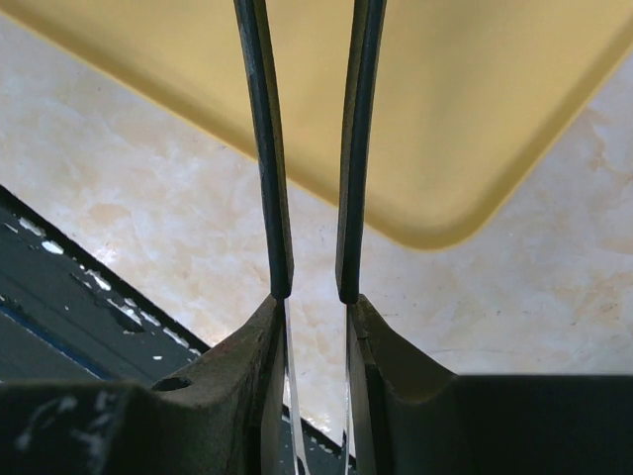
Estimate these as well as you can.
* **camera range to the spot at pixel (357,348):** 102 mm
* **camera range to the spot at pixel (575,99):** 198 mm
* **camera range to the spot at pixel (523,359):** 282 mm
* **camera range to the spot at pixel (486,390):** 34 mm
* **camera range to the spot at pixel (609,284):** 254 mm
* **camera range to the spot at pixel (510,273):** 254 mm
